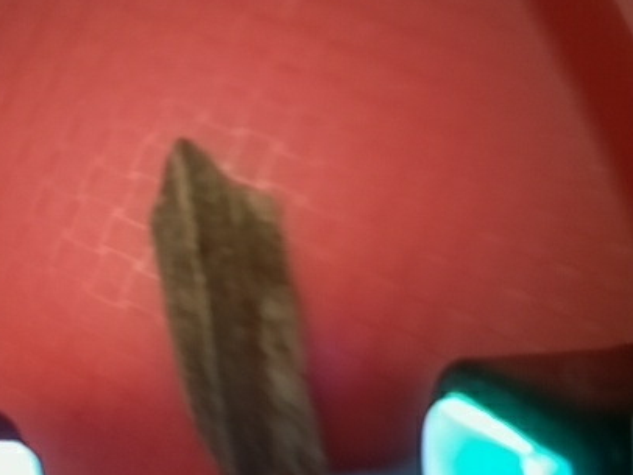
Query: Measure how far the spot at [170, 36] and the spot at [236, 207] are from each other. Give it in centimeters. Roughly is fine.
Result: Around 4 centimeters.
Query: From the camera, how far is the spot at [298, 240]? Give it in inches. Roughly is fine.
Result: Around 4 inches.
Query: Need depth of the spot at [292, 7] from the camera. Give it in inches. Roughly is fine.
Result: 4 inches.
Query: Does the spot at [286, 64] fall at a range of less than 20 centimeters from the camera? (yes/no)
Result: yes
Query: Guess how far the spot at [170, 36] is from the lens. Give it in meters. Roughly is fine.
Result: About 0.11 meters from the camera.
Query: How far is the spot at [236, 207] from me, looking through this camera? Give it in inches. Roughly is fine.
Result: The spot at [236, 207] sits about 4 inches away.
